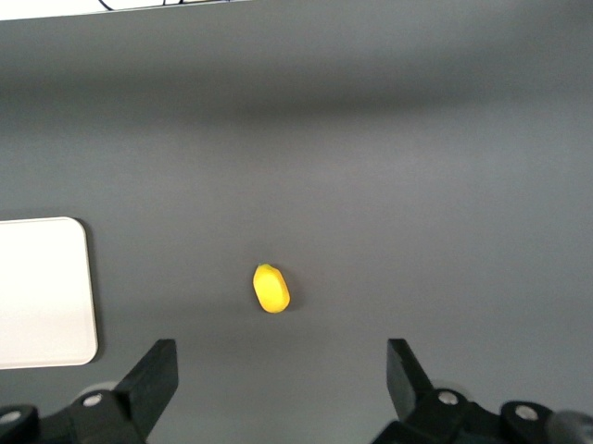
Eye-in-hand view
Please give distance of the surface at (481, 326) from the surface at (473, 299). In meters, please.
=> 0.049
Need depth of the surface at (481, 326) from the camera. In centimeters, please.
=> 59.9
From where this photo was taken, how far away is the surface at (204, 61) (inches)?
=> 22.7
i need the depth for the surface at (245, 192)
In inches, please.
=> 23.3
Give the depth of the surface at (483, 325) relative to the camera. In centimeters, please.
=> 59.9
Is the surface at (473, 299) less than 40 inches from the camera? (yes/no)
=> yes
